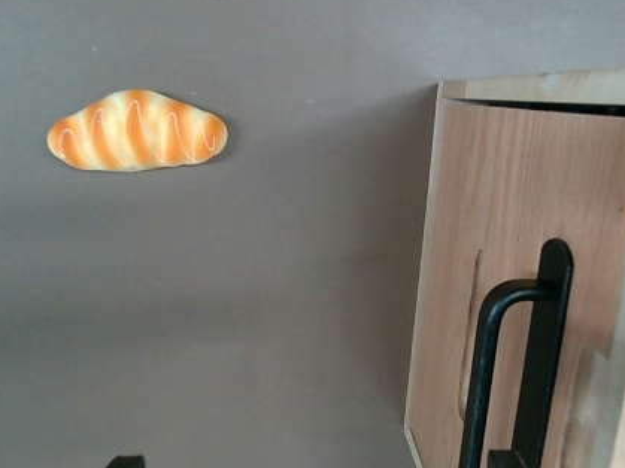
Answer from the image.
- the black bar handle at (x=549, y=292) depth along approach from the fingertips: 10.5 centimetres
- distance, fingertips to the striped orange bread roll at (x=134, y=130): 35.2 centimetres
- Gripper-view vertical move to the black bar handle at (x=549, y=292): Up
- the black bar handle at (x=549, y=292) left or right of hand: Right
